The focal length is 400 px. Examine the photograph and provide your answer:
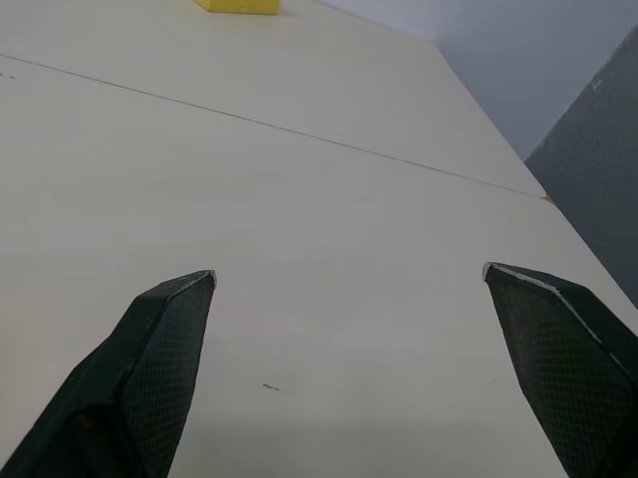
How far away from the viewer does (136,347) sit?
0.063 metres

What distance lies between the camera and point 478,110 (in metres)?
0.515

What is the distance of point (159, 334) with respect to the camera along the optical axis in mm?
69

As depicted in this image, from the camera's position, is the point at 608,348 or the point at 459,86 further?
the point at 459,86

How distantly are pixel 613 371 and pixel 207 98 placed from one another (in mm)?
290

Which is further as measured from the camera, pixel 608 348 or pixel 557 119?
pixel 557 119

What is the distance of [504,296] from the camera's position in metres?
0.091

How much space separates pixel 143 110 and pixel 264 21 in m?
0.268

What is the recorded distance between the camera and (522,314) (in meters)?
0.084

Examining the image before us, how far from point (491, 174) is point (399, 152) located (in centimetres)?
10.4

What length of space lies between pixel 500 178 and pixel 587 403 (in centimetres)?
34.3

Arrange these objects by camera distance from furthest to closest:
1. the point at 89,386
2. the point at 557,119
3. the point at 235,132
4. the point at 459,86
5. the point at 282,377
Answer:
the point at 557,119 → the point at 459,86 → the point at 235,132 → the point at 282,377 → the point at 89,386

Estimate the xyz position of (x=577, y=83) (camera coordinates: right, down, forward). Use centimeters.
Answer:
(51.1, -30.2, 74.8)

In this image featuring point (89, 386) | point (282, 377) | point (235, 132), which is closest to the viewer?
point (89, 386)

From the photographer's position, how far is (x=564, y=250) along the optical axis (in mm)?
311

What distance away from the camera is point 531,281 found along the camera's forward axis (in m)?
0.080

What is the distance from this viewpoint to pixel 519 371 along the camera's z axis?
0.087m

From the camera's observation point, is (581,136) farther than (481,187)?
Yes

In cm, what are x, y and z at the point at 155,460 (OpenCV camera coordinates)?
(-2.7, 3.8, 6.6)

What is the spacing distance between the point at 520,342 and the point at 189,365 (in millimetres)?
73

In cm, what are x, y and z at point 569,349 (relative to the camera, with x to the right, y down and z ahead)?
(4.5, 2.0, 6.9)

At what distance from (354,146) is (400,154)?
4.4 cm

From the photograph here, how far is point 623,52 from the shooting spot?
690 mm
